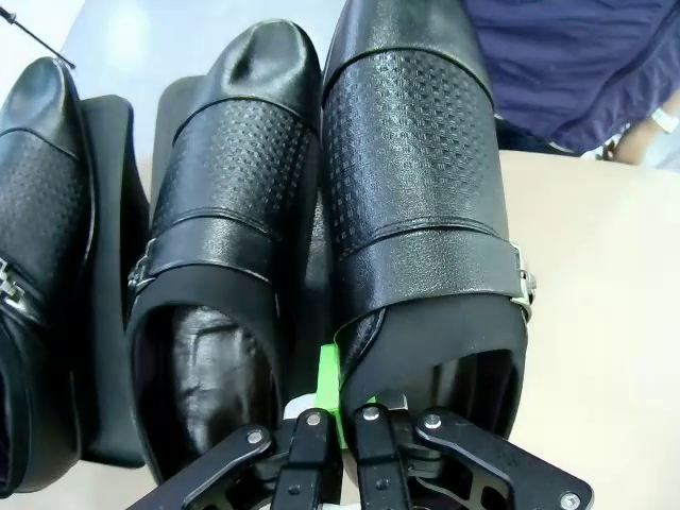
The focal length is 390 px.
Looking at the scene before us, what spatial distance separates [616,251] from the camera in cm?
35.2

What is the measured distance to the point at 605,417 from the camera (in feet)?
1.01

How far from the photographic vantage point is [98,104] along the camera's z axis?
20.5 cm

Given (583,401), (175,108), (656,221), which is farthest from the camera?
(656,221)

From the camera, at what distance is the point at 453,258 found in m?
0.11

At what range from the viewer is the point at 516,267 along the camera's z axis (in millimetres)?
116

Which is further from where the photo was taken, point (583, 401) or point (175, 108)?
point (583, 401)

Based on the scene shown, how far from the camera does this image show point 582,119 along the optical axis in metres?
0.34

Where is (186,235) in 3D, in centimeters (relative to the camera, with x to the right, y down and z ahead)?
(-6.0, -1.0, 14.2)

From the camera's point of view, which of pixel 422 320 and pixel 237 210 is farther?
pixel 237 210

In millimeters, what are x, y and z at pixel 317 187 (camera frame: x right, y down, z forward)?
(-12, -36, 186)

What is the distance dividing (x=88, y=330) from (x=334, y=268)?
0.587 feet

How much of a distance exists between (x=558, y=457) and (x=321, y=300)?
0.30m

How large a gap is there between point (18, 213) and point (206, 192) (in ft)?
0.38

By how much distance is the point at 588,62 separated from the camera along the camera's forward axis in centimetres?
27.0

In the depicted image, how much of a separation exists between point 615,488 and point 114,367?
486 mm

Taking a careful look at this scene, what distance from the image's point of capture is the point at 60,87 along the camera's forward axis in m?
0.18

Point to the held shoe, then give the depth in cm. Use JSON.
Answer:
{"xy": [425, 213], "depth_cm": 11.4}
